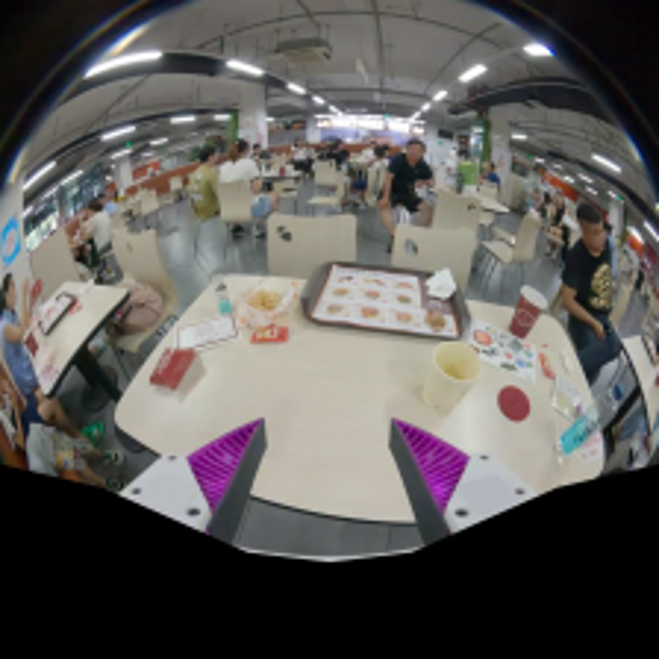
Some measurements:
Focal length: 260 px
Q: what depth is the spot at pixel [339, 395] at
Roughly is fine.
A: ~46 centimeters
Q: Relative to the camera, is the spot at pixel [336, 133] farther off than the spot at pixel [310, 378]?
A: yep
Q: what's the real distance the flat rectangular tray at [375, 298] to the red cup at [528, 310]
Roughly is fine.
A: ~42 centimeters
Q: What depth would a depth sensor at the camera report for the red cup at [528, 310]? Roughly is fine.
A: ~51 centimeters
Q: What's the depth of the red round lid-like disc at [513, 404] in this frame? Roughly is fine.
A: ~42 centimeters
Q: Compute the depth of the flat rectangular tray at [375, 298] in camera coordinates. Roughly is fine.
A: ~68 centimeters
Q: does the spot at pixel [186, 416] sit further than 80 centimeters away from the lens
A: nope
Q: What's the depth of the spot at pixel [278, 183] in this frame? Roughly is fine.
A: ~320 centimeters
